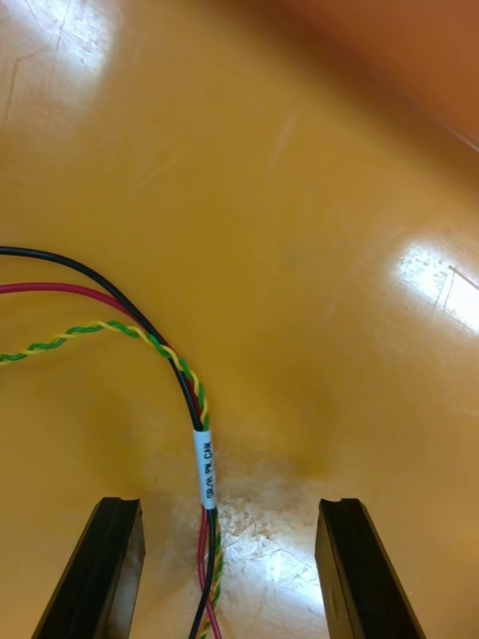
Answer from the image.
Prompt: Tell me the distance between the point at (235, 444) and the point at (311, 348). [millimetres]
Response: Around 34 millimetres.

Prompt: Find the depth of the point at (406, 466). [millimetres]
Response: Around 114 millimetres.

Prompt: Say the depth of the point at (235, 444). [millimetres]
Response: Around 109 millimetres.

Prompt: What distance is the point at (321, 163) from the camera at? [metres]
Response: Around 0.092 metres.

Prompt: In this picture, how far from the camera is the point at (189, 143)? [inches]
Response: Around 3.5 inches.

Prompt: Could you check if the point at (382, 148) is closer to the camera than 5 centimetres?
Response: No.

